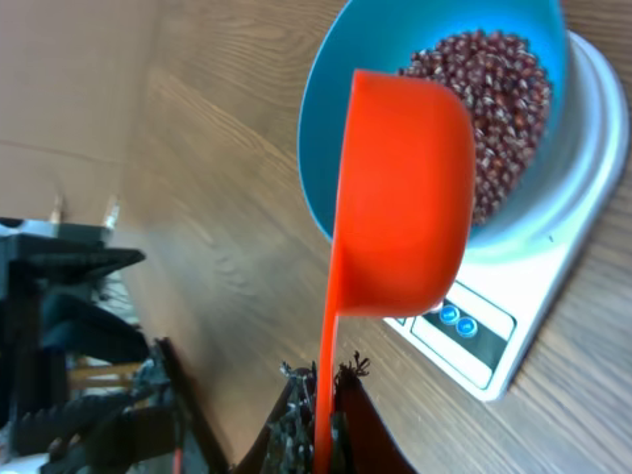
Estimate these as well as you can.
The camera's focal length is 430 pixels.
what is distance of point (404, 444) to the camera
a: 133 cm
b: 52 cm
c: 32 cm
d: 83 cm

c

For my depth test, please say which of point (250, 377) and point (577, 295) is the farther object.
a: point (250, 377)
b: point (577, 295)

a

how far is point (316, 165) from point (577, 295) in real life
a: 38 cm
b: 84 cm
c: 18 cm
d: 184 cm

c

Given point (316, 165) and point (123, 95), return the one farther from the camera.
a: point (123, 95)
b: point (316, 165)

a

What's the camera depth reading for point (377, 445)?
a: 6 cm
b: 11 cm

a

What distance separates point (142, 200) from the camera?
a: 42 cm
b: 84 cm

b

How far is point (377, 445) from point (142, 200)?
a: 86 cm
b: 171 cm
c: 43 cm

a

